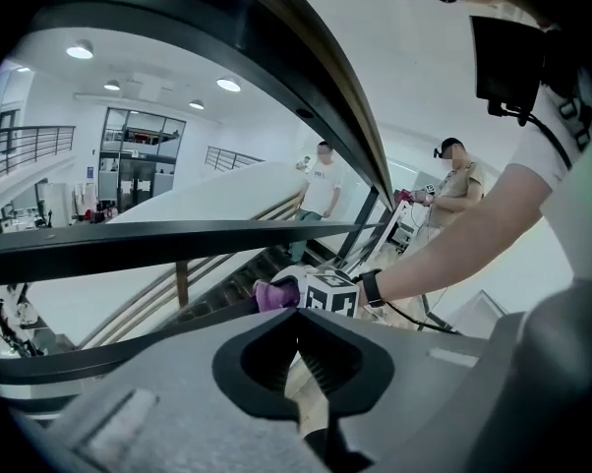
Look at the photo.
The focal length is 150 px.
What depth would a depth sensor at the camera report for the cloth seen at (270, 295)? Roughly is fine. Answer in a sentence.
The z-distance from the camera to the cloth seen at (270, 295) is 0.3 m.
I'd like the distance from the camera to pixel (353, 202). Roughly is fine. Answer in a sentence.
The range from the camera to pixel (353, 202) is 3.7 m.
Tell me the distance between the camera and pixel (198, 301). Roughly is fine. Answer in a sentence.
Relative to the camera, pixel (198, 301) sits at a depth of 1.8 m.
pixel (199, 143) further than 12 m from cam
(Y/N)
N
Check if pixel (171, 157) is closer to camera than pixel (286, 213). (Y/N)
N
How far is pixel (221, 145) from me, looking through this camera? Roughly is fine. Answer in a sentence.
Pixel (221, 145) has a depth from the camera of 4.8 m.
please estimate depth for pixel (256, 131)
Roughly is fine. Answer in a sentence.
Pixel (256, 131) appears at a camera distance of 3.6 m.
How distant is pixel (353, 202) from the cloth seen at (270, 295)? Roughly is fine. Answer in a sentence.
Taking depth into account, the cloth seen at (270, 295) and pixel (353, 202) are 3.9 m apart.
